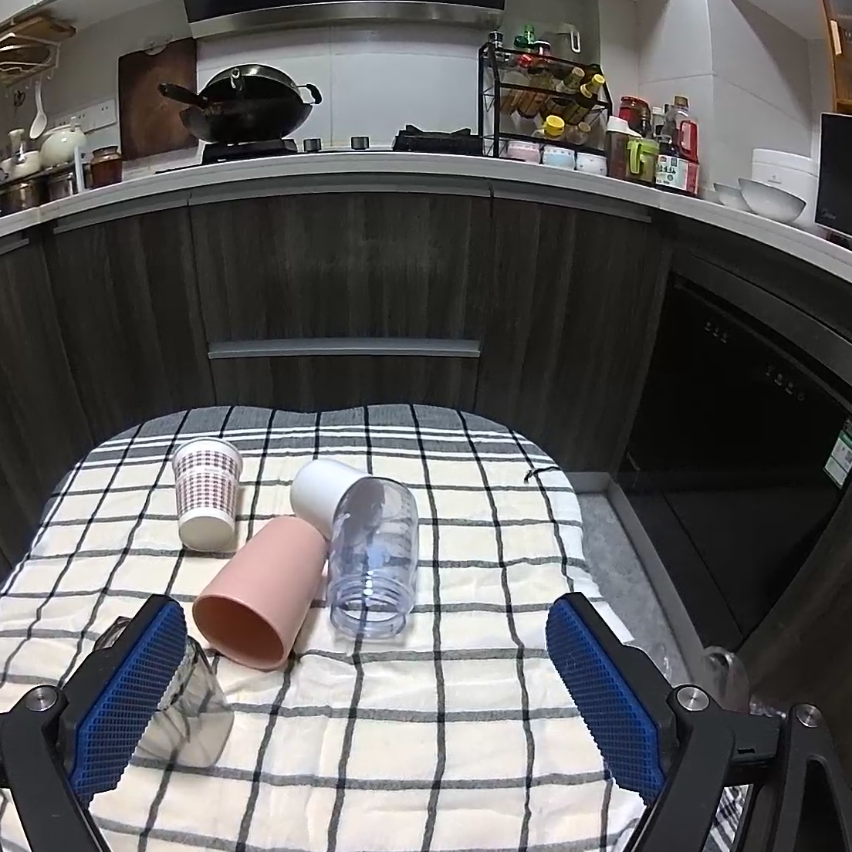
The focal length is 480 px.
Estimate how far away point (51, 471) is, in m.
0.954
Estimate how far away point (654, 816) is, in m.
0.043
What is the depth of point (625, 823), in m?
0.205
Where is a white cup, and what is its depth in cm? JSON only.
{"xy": [318, 489], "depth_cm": 40.8}
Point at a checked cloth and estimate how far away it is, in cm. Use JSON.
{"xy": [417, 786], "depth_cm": 24.8}
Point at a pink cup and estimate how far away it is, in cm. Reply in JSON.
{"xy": [253, 607], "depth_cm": 28.6}
